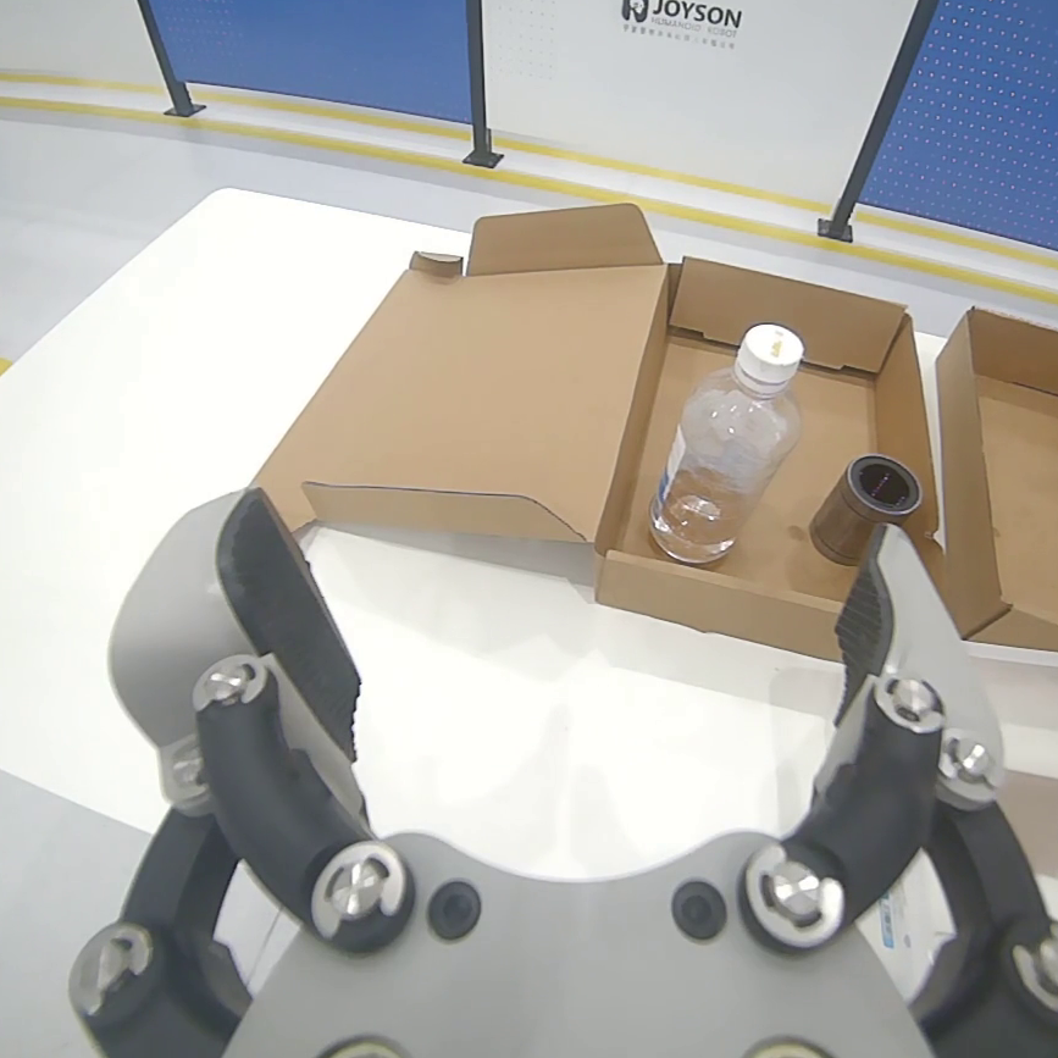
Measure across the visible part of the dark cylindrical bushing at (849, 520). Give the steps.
True size ~ 8.2 cm
Endpoints: (819, 551), (903, 466)
Size in pixels = sqrt((903 - 819)**2 + (551 - 466)**2) = 120 px
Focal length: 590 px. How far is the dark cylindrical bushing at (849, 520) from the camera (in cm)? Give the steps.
Distance from the camera = focal length * true size / size in pixels = 590 * 8.2 / 120 = 40.3 cm
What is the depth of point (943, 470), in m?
0.478
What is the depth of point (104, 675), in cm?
35.4
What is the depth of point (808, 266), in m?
2.070
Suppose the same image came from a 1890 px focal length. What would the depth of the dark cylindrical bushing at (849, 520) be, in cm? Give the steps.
Distance from the camera = focal length * true size / size in pixels = 1890 * 8.2 / 120 = 129.1 cm
